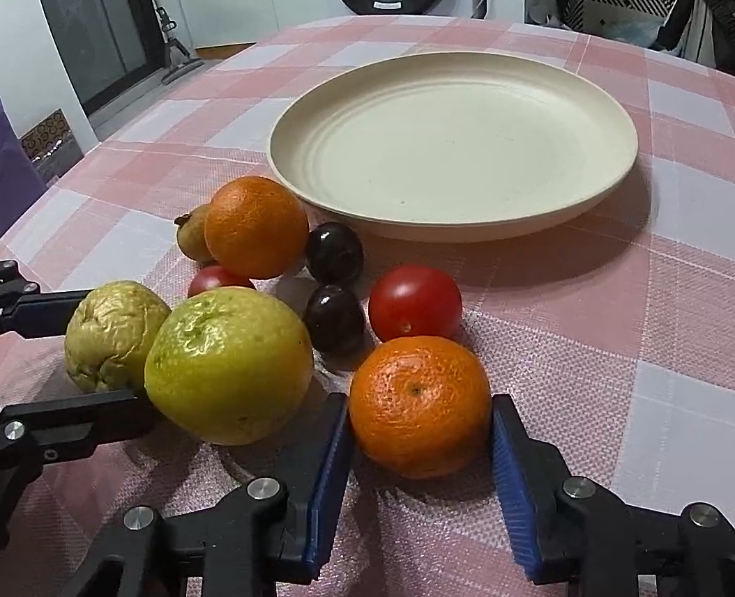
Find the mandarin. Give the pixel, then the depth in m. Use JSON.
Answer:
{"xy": [419, 405], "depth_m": 0.110}

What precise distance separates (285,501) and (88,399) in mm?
88

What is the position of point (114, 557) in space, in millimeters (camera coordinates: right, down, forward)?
(-48, 47, 58)

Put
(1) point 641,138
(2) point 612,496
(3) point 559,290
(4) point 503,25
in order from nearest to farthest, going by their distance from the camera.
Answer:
(2) point 612,496, (3) point 559,290, (1) point 641,138, (4) point 503,25

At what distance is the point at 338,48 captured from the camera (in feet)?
1.38

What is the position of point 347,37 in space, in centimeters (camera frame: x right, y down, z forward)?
(-3.2, -31.5, 44.9)

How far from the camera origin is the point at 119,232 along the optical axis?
0.25 meters

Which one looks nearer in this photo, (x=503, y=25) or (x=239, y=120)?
(x=239, y=120)

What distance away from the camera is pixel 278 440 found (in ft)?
0.48

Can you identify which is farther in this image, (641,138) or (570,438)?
(641,138)

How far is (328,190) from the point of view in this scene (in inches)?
8.87

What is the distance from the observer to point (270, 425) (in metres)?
0.12

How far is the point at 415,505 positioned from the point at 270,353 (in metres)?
0.07

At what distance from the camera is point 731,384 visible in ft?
0.40

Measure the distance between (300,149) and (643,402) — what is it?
8.85 inches

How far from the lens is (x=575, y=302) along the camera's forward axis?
16.0cm

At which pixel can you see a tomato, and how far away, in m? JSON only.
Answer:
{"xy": [413, 301], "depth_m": 0.138}

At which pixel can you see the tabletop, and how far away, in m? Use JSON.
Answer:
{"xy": [712, 309], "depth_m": 0.143}

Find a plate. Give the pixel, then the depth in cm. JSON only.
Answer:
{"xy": [574, 211], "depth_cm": 16.0}

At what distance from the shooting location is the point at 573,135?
229 mm

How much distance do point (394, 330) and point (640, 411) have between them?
93 mm
